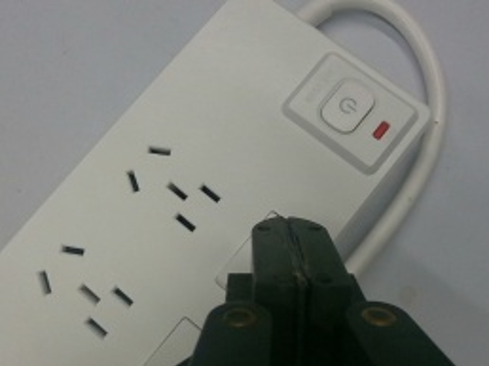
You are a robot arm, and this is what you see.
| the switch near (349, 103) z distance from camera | 14 cm |
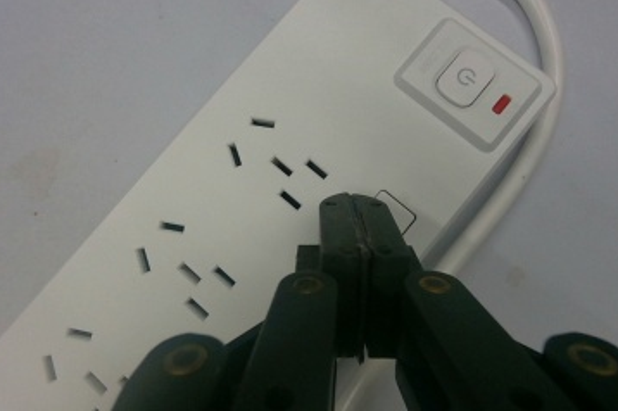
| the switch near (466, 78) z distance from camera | 12 cm |
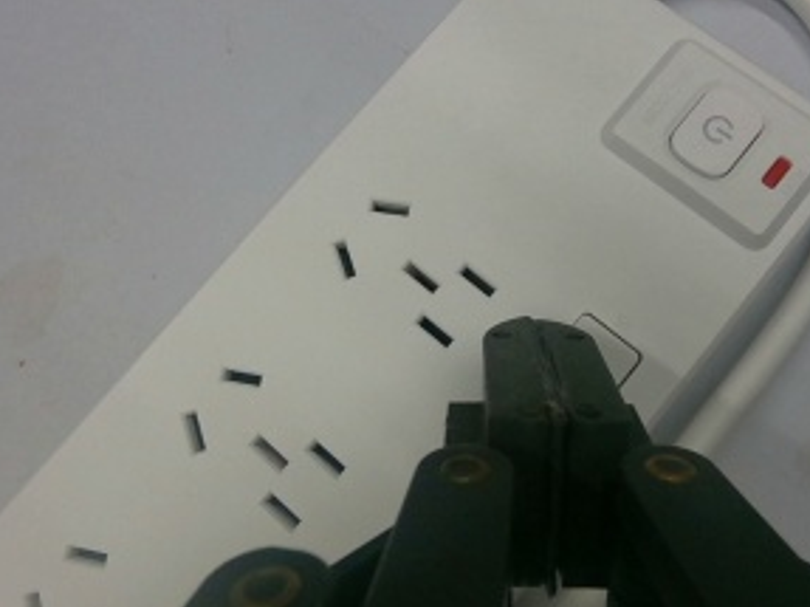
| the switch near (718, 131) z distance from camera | 12 cm |
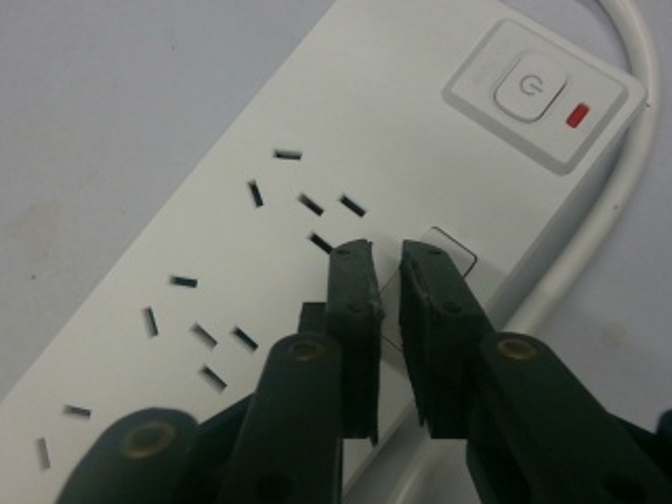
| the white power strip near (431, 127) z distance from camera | 12 cm |
